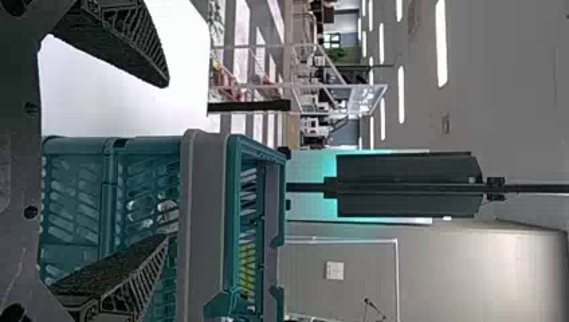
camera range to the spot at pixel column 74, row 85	0.41 metres.
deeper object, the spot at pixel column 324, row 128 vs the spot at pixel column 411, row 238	The spot at pixel column 324, row 128.
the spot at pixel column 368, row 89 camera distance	1.68 metres.
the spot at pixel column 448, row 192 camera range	1.40 metres.
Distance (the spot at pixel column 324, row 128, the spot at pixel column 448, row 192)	4.61 metres.
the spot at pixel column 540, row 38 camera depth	2.39 metres.
